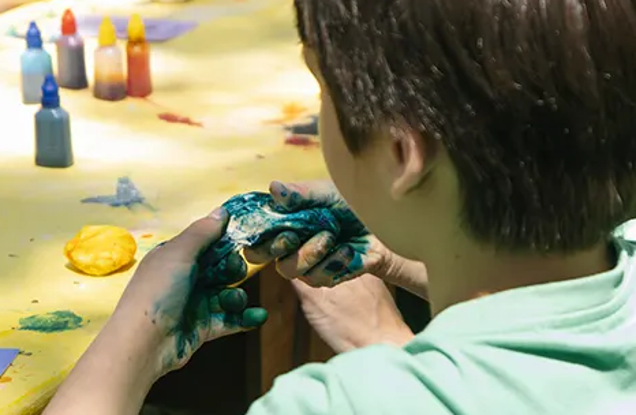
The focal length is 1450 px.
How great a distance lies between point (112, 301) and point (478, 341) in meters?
0.81

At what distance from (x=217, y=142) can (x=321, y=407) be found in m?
1.40

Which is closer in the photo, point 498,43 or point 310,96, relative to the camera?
point 498,43

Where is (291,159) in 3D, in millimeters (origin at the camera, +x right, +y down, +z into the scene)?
(-42, -77, 2309)

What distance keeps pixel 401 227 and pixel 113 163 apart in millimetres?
1145

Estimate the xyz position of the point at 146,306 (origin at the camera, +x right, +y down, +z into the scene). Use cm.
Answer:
(-17, 10, 143)

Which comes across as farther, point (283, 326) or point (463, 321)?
point (283, 326)

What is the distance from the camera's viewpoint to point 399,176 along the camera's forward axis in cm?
117

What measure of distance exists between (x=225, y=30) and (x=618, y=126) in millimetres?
2028

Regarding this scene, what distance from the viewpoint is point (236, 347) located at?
2371mm

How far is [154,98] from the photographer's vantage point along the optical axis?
2.62 metres

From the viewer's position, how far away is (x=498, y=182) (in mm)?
1121

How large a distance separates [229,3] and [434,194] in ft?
7.23

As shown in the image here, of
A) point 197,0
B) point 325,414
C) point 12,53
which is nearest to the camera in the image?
point 325,414

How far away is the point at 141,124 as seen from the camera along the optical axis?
8.11 ft

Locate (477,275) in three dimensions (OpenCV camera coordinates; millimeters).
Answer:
(130, 55, 1190)

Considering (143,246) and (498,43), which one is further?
(143,246)

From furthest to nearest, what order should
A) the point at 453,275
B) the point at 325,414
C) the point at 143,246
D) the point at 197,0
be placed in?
the point at 197,0
the point at 143,246
the point at 453,275
the point at 325,414

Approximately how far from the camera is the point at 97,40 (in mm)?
2830

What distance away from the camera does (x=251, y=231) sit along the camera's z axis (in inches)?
63.7

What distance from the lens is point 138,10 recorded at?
320cm

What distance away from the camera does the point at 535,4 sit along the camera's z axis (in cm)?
107

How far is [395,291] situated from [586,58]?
1968 mm
